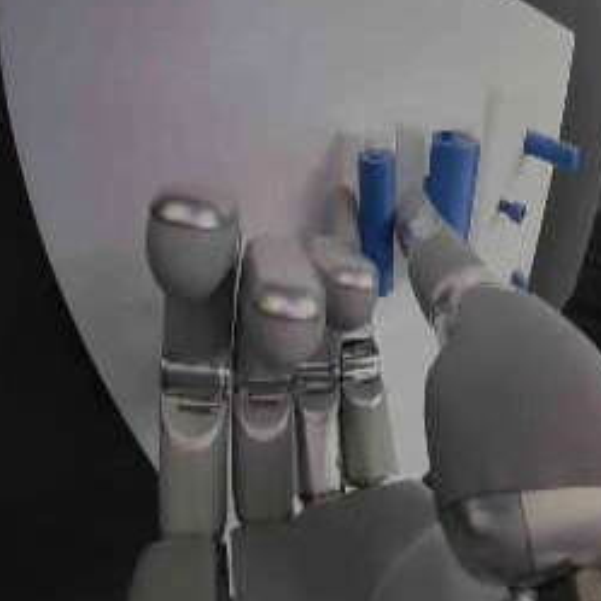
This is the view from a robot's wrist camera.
Query: How far does the smaller blue peg at (375, 208) lie from the point of view of this shot (metres)? No need to be exact.
Result: 0.12 meters
Query: Let me know the depth of the surface at (392, 109). Use metres. No need to be exact.
Result: 0.13 meters
Query: The surface at (438, 177) or the surface at (293, 6): which one is nearer the camera?
Result: The surface at (293, 6)
Query: Looking at this photo, would you say the surface at (271, 218) is nearer to the camera than the surface at (283, 66)? Reply YES or NO.
Result: NO
Query: Can you tell if the surface at (578, 124) is more than 0.5 meters away from the camera? Reply YES or NO.
Result: NO
Query: Give me the depth of the surface at (257, 34). Use metres. No need to be exact.
Result: 0.10 meters
Query: how far is it the surface at (293, 6) to the smaller blue peg at (375, 208)
Use metres. No need to be exact.
Result: 0.07 meters
Query: What's the spatial distance between the surface at (438, 177) and the surface at (257, 34) (metres)? No need to be exact.
Result: 0.09 meters
